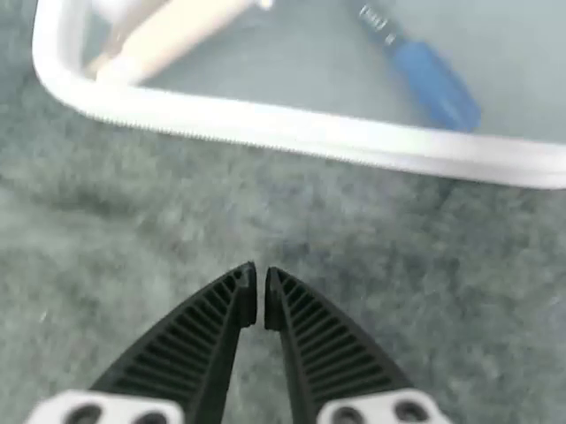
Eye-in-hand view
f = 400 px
camera range to the spot at column 425, row 135 = 15.1 cm.
estimated depth of the spot at column 54, row 210 = 15.9 cm.
depth of the spot at column 51, row 217 = 15.8 cm.
the spot at column 325, row 170 range from camera = 15.6 cm.
